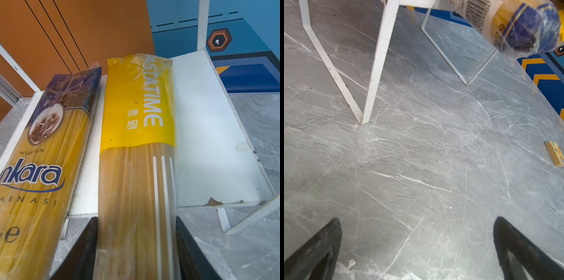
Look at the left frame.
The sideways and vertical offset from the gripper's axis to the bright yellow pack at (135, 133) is 0.1 cm to the left and 2.9 cm up.
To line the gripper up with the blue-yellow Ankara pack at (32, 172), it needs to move 9.1 cm to the left.
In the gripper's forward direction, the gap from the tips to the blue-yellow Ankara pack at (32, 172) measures 5.0 cm.
